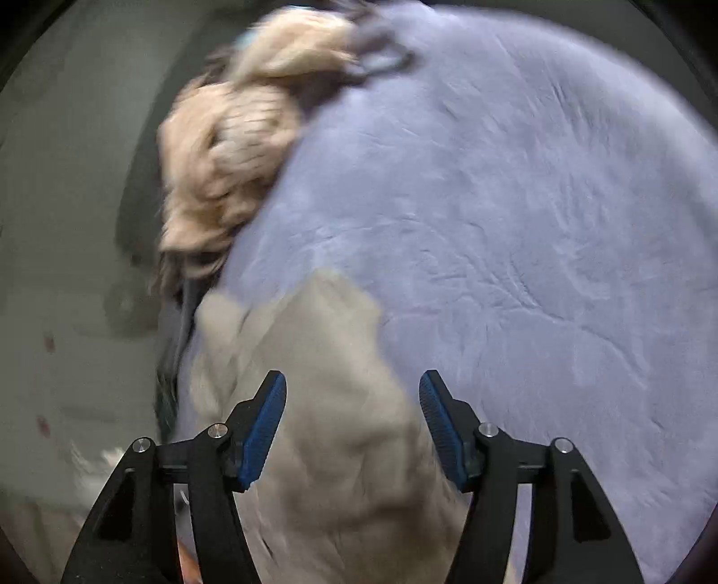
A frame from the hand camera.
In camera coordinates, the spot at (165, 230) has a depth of 43.0 centimeters.
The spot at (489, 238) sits 12.6 centimeters from the camera.
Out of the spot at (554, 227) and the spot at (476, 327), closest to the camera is the spot at (554, 227).
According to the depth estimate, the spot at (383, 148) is 20.0 centimeters from the camera.
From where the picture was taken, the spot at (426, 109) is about 16.6 centimeters away.
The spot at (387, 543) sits 12.2 centimeters from the camera.
